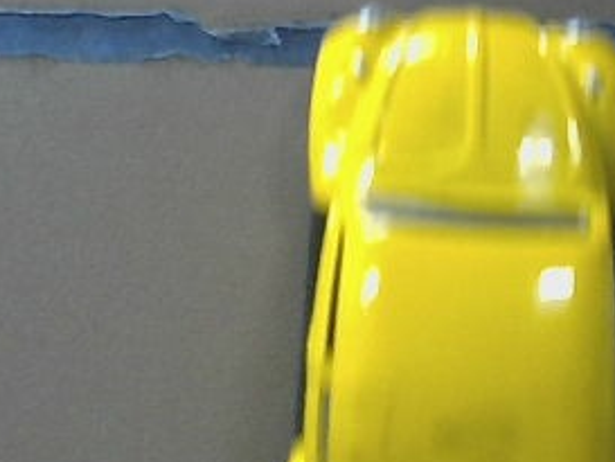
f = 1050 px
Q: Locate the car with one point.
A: [465, 339]
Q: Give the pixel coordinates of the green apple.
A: not found
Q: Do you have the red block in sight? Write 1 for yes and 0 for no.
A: 0
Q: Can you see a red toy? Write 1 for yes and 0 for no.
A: 0
